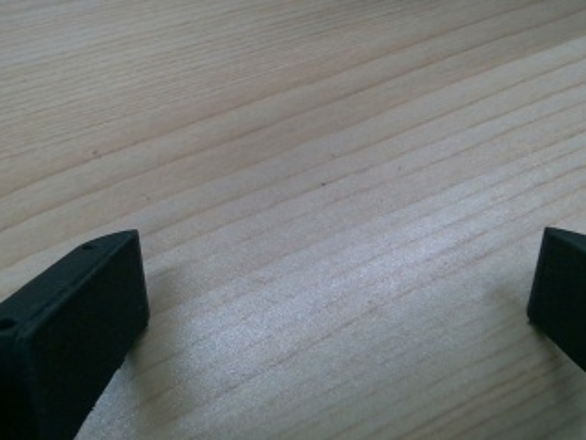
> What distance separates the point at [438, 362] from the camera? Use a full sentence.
The point at [438, 362] appears at a camera distance of 11.8 centimeters.
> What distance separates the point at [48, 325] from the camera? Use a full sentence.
The point at [48, 325] appears at a camera distance of 6.1 centimeters.
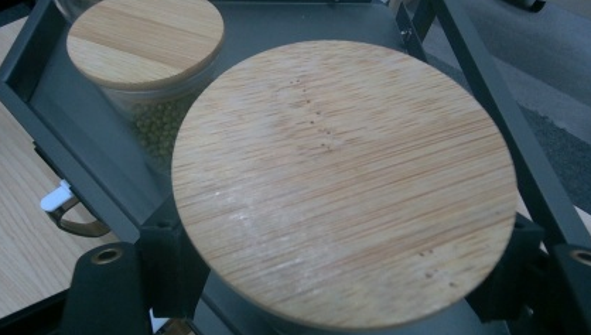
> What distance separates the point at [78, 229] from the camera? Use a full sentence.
The point at [78, 229] appears at a camera distance of 22.2 centimeters.
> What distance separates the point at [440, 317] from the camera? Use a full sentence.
The point at [440, 317] appears at a camera distance of 15.8 centimeters.
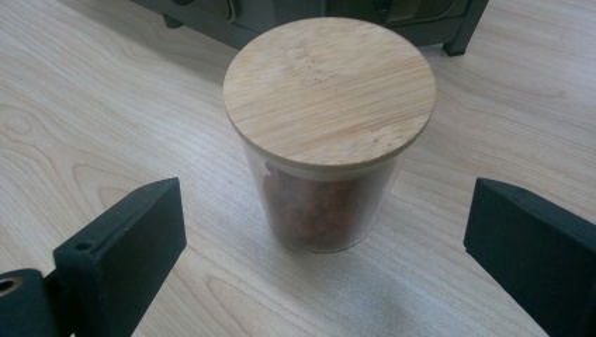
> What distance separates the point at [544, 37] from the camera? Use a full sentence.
The point at [544, 37] appears at a camera distance of 22.6 centimeters.
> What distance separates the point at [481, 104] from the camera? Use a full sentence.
The point at [481, 104] appears at a camera distance of 19.5 centimeters.
